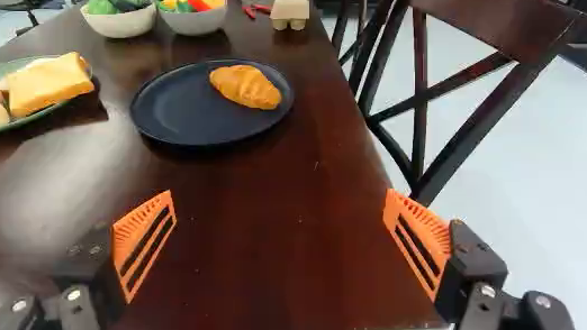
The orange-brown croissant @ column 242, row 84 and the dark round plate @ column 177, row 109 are 11 cm apart.
